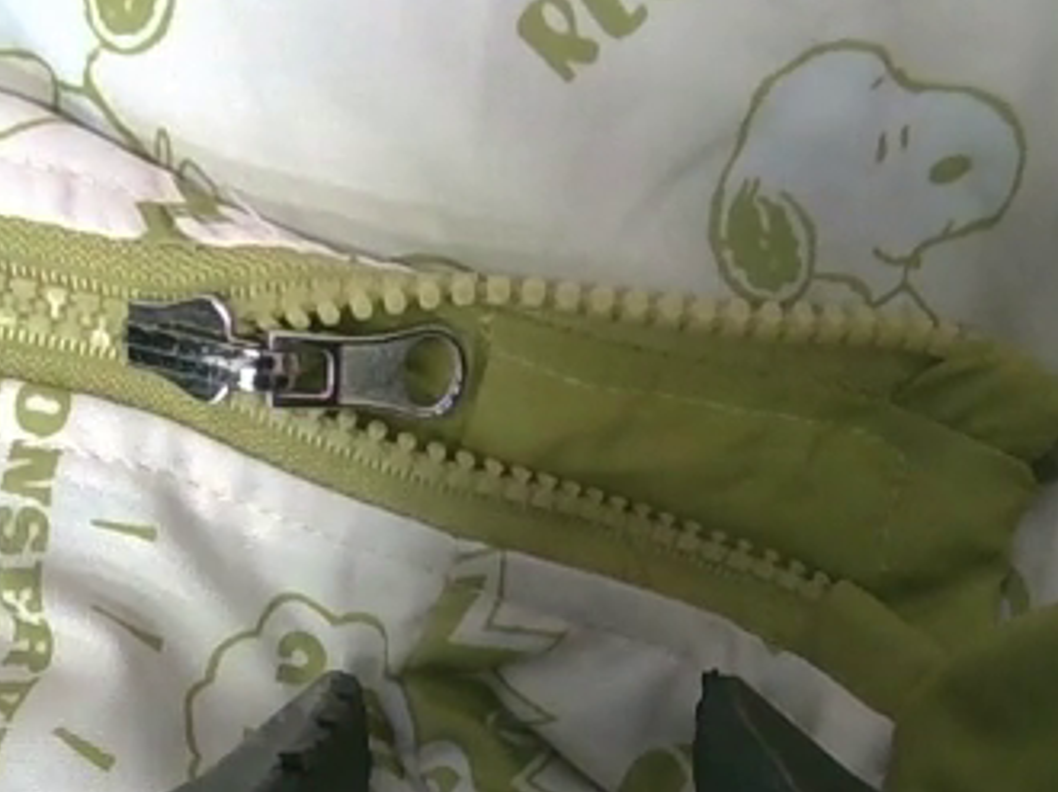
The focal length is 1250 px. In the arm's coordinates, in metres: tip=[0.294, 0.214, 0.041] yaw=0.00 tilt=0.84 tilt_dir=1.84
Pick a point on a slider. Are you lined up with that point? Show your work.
Slider: at (235, 357)
Spot straight below the gripper: (531, 705)
Offset right in the picture ~ -0.024 m
Offset up in the picture ~ 0.039 m
Picture right, in the arm's axes = (cos(yaw), sin(yaw)) = (cos(0.00), sin(0.00)) = (1.000, 0.000)
Picture up, in the arm's axes = (-sin(yaw), cos(yaw)) = (0.000, 1.000)
Move = offset right * picture right + offset up * picture up = -0.024 * (1.000, 0.000) + 0.039 * (0.000, 1.000) = (-0.024, 0.039) m
Goal = tip + move = (0.294, 0.214) + (-0.024, 0.039) = (0.270, 0.253) m
Length of the move = sqrt((-0.024)**2 + 0.039**2) = 0.046 m
Lined up (within 0.02 m)? 0.046 >= 0.02, so no
